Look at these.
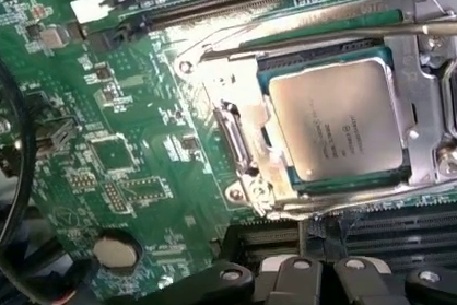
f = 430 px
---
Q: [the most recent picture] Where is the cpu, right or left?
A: right
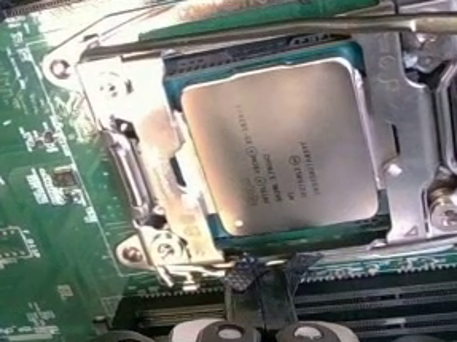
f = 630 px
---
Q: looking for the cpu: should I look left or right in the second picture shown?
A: right
